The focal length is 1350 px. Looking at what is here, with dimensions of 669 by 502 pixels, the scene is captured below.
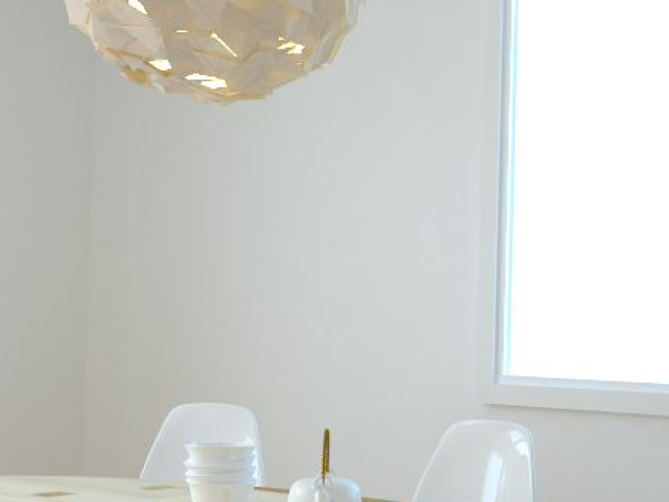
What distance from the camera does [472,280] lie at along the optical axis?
4.38 metres

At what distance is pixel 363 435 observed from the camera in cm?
462

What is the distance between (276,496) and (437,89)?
176cm

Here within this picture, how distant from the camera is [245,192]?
197 inches

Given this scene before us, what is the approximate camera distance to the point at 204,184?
515 cm

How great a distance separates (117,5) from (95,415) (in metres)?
3.15

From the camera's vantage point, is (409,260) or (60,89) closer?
(409,260)

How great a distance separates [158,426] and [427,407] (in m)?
1.26

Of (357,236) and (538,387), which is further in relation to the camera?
(357,236)

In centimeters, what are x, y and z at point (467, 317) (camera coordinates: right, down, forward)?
(43, 22, 438)

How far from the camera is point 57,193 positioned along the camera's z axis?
5395 mm

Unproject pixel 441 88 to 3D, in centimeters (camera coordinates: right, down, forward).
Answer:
(36, -54, 450)

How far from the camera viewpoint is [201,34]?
2.56 meters

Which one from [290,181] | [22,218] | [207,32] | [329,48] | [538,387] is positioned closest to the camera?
[207,32]

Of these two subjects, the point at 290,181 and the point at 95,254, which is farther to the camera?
the point at 95,254

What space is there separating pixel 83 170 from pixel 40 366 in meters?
0.80

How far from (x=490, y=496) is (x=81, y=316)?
2.48 m

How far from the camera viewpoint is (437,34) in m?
4.52

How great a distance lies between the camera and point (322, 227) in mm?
4780

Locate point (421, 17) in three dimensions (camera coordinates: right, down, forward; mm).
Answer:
(295, -785, 4565)

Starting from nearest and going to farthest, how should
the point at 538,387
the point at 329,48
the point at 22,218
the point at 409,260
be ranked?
the point at 329,48
the point at 538,387
the point at 409,260
the point at 22,218

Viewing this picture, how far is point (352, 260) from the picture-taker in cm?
469

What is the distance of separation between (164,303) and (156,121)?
0.71 m
